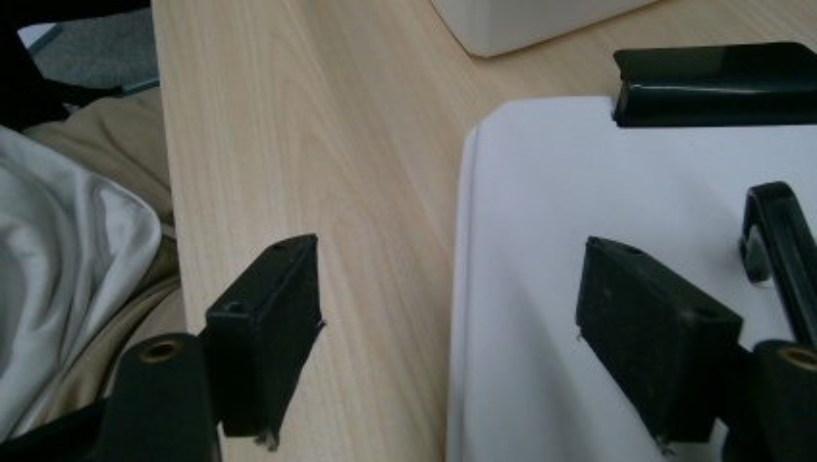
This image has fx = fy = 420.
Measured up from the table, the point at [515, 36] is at 18mm.
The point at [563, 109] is 30mm above the table.
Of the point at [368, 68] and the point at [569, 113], the point at [368, 68] is lower.
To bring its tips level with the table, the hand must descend 58mm.
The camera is 163mm above the table.
